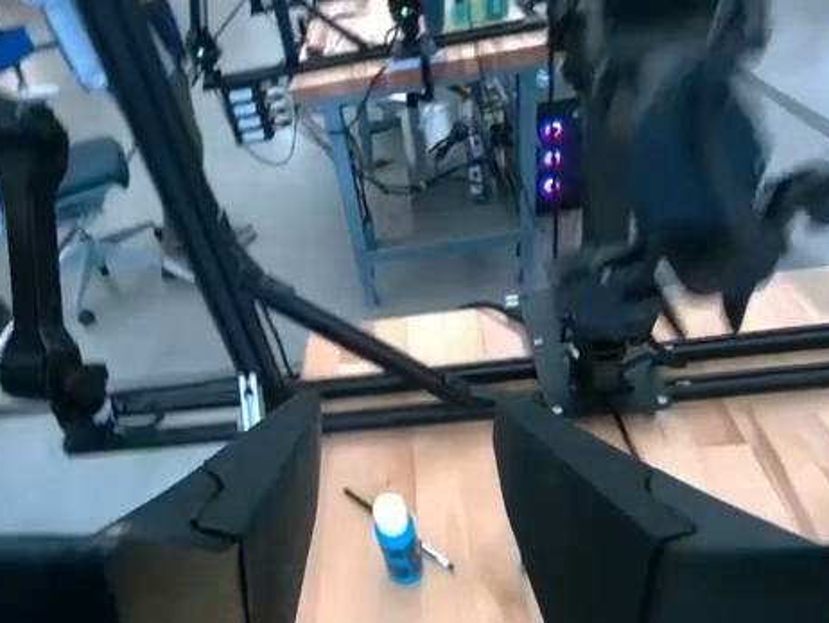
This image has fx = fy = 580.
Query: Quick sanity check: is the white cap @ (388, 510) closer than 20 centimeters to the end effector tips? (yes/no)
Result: no
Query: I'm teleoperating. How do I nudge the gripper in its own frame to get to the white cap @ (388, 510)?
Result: 1.2 centimeters right / 26.2 centimeters down / 29.9 centimeters forward
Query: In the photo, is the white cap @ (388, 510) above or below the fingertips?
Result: below
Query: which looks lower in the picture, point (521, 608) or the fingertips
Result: point (521, 608)
